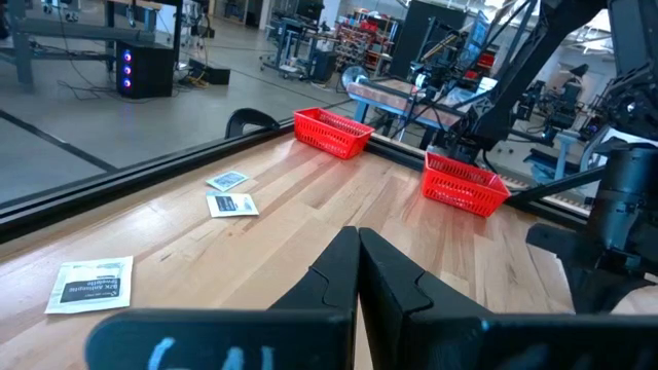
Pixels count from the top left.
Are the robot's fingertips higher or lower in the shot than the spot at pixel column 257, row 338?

Higher.

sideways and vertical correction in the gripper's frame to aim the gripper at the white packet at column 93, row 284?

205 mm to the left, 110 mm down.

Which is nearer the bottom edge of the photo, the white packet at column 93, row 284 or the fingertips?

The white packet at column 93, row 284.

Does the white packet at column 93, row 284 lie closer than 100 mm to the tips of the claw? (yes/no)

No.

